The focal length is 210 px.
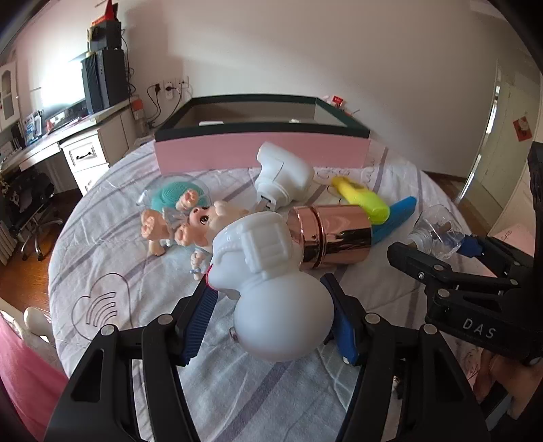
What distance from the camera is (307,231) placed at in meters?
0.13

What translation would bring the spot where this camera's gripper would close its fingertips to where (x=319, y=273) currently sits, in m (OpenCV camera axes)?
(0.039, 0.001, 0.014)

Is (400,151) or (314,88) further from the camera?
(400,151)

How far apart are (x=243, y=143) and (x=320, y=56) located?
1.35m

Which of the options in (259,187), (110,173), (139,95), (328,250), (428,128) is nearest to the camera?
(328,250)

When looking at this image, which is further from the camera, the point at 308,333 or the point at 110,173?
the point at 110,173

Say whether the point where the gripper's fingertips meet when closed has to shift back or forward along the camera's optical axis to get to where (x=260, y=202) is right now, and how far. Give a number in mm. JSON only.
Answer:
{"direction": "forward", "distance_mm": 61}

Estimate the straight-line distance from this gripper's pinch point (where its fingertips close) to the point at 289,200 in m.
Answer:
0.08

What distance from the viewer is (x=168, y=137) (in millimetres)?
213

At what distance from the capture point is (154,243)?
0.483 ft

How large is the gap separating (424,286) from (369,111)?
1662mm

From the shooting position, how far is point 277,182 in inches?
7.06

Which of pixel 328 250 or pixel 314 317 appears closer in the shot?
pixel 314 317

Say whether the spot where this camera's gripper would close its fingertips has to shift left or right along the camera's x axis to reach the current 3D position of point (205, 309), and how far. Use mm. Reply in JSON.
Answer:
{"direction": "left", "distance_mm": 28}

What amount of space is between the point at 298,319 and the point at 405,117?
6.625ft

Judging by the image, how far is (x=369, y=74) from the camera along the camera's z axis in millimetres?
1117

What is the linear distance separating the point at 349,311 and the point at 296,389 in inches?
2.21

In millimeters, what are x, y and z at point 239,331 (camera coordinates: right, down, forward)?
(-11, 44, 78)

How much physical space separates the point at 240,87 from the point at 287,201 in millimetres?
1281

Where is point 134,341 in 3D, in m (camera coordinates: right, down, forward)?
(-0.052, 0.046, 0.061)

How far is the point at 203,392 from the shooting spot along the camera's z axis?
0.08m

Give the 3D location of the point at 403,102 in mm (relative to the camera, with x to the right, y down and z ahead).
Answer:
(1160, -1028, 1268)

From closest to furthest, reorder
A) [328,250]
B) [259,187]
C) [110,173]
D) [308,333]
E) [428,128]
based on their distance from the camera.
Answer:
[308,333] → [328,250] → [259,187] → [110,173] → [428,128]

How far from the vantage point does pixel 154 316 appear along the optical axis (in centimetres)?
11.2

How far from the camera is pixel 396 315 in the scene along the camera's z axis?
0.381 feet

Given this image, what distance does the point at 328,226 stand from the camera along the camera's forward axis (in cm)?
12.7

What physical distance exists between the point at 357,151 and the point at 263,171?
150mm
